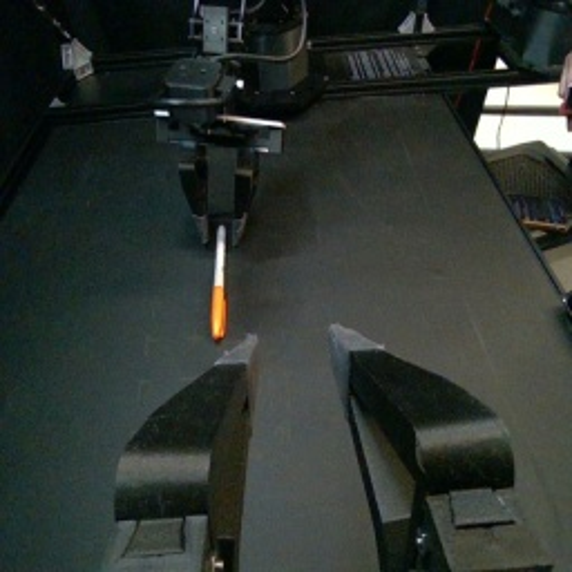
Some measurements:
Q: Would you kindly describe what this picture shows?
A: A robot gripper's open jaws reach over a dark work surface towards a second robot arm, which has a white and orange pen at its fingertips.
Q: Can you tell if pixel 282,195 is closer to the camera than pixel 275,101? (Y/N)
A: Y
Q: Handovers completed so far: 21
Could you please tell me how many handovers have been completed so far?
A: So far, 21 handovers have been completed.
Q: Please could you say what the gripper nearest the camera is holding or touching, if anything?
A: Nothing; its jaws are empty.
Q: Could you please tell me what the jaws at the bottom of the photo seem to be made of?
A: They seem to be made of black plastic, with greyish material at the tips.
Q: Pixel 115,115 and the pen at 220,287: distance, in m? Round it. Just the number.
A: 0.43
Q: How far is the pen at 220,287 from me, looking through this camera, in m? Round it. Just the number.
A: 0.40
